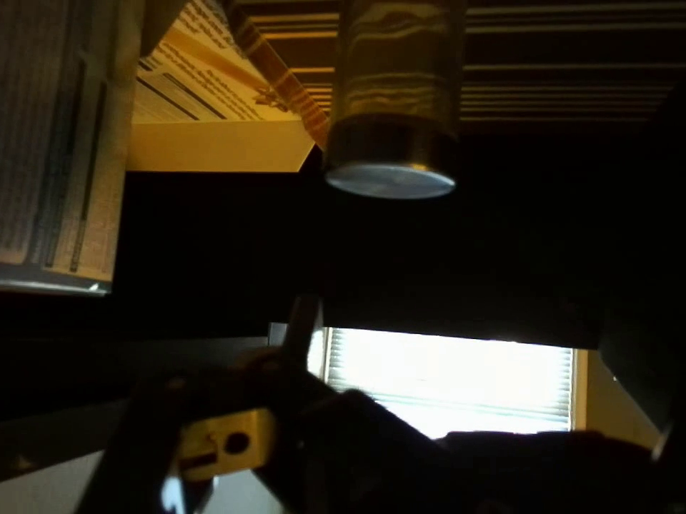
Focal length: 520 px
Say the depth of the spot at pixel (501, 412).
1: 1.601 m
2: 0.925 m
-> 1: 1.601 m
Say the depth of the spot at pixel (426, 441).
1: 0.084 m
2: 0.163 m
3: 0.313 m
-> 1: 0.084 m
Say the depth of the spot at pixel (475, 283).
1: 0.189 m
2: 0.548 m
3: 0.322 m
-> 3: 0.322 m
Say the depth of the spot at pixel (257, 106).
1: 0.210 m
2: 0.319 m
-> 2: 0.319 m
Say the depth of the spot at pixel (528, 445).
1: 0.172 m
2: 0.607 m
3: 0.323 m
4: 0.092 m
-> 4: 0.092 m
